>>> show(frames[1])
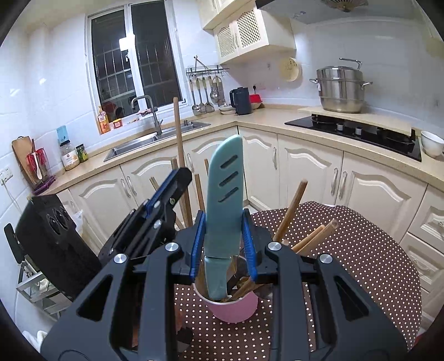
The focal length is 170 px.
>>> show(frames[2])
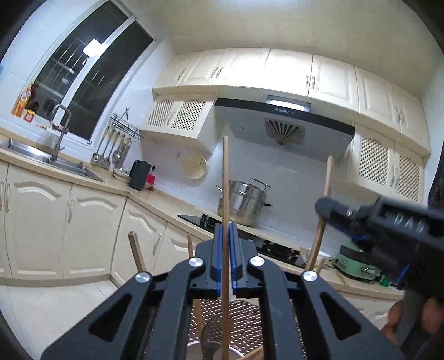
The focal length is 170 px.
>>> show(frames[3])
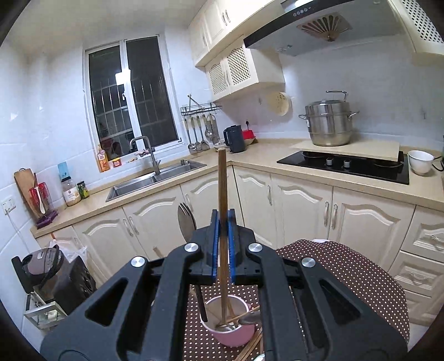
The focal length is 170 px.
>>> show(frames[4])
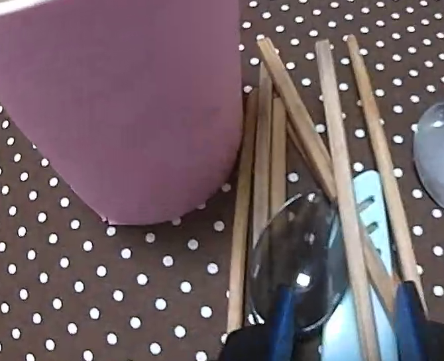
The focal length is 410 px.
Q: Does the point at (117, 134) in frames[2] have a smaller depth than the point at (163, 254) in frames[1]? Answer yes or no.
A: no
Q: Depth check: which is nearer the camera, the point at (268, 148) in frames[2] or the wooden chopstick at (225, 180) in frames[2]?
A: the wooden chopstick at (225, 180) in frames[2]
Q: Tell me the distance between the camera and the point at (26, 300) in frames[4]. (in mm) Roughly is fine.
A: around 140mm
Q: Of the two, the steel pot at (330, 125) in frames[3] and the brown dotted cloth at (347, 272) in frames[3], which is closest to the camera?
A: the brown dotted cloth
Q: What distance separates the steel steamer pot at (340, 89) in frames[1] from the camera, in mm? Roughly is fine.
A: around 620mm
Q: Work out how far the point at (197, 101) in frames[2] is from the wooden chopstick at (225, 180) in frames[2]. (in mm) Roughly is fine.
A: around 1393mm
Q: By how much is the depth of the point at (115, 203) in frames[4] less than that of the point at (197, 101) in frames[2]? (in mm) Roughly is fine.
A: 1185mm
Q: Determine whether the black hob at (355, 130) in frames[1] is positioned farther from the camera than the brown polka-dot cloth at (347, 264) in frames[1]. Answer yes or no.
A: yes
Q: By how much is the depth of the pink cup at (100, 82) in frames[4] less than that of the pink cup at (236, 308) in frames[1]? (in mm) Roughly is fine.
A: 76mm
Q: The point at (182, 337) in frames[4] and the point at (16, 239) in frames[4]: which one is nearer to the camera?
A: the point at (182, 337) in frames[4]
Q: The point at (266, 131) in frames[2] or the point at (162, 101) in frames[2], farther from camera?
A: the point at (162, 101) in frames[2]
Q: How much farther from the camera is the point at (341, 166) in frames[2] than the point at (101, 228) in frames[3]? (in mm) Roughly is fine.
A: 134mm
